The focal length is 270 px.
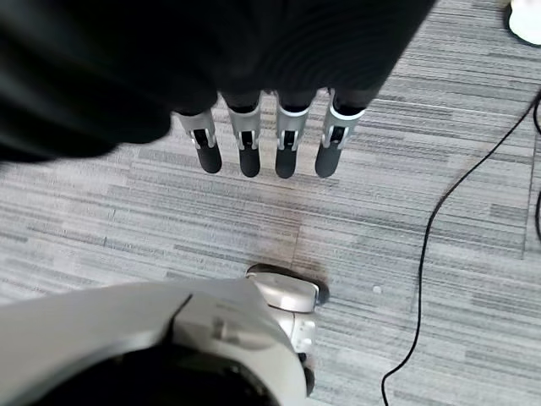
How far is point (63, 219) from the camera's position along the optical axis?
66.9cm

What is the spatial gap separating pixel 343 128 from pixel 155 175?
1.963 feet

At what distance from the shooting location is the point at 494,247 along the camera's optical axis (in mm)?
524

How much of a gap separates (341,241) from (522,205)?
1.159 feet

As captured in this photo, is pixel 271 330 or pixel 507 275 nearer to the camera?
pixel 271 330

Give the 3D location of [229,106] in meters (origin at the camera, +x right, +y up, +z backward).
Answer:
(-0.014, 0.055, -0.135)

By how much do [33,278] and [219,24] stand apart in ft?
2.715

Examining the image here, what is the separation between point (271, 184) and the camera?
23.83 inches

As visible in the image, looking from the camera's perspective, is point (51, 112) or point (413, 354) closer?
point (51, 112)

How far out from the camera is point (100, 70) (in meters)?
0.079

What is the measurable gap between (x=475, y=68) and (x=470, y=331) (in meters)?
0.534

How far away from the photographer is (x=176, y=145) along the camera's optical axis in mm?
654

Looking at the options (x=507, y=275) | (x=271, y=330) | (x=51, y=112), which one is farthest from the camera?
(x=507, y=275)

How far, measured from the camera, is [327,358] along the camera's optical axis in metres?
0.559

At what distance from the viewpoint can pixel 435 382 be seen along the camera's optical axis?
52.2 cm

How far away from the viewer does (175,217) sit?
0.633m

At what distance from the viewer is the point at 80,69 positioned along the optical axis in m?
0.079

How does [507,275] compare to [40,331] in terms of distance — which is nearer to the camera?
[40,331]

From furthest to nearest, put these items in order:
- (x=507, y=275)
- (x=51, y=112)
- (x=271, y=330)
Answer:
1. (x=507, y=275)
2. (x=271, y=330)
3. (x=51, y=112)

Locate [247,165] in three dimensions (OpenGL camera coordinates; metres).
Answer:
(-0.007, 0.036, -0.188)

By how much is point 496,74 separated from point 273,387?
0.743 m

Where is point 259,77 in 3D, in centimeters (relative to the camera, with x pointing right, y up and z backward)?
(0.0, 4.3, -8.3)

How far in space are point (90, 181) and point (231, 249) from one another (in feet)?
1.315
